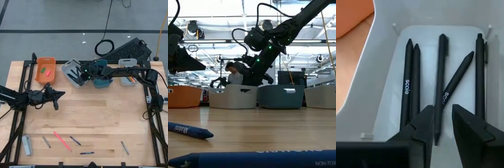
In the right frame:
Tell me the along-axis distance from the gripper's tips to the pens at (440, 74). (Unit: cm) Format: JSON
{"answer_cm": 7.7}
